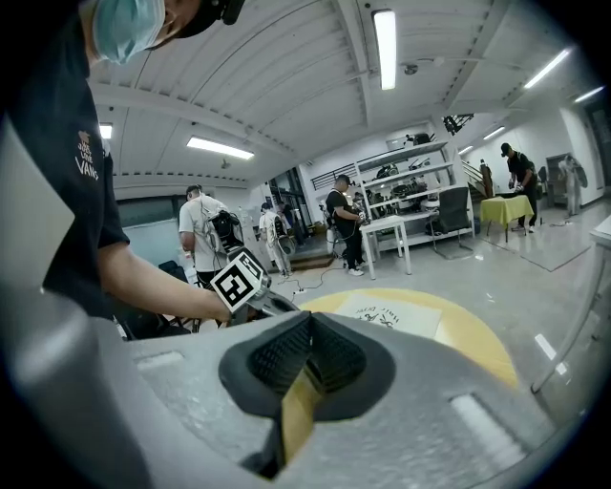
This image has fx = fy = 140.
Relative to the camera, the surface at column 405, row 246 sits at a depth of 66.2 in.
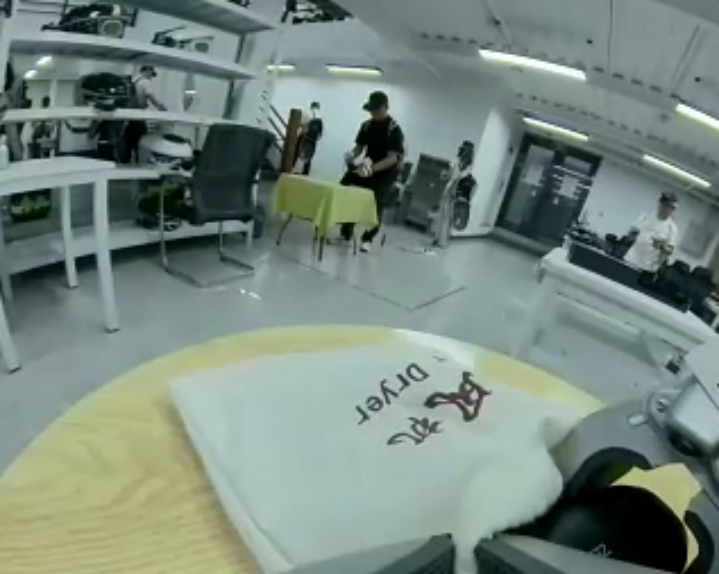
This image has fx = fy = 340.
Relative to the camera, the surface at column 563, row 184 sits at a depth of 219.6 in.
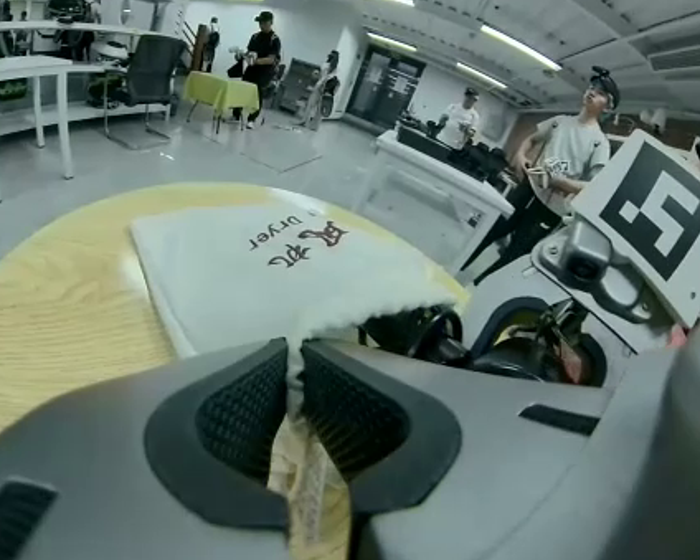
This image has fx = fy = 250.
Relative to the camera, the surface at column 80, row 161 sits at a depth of 40.3 in.
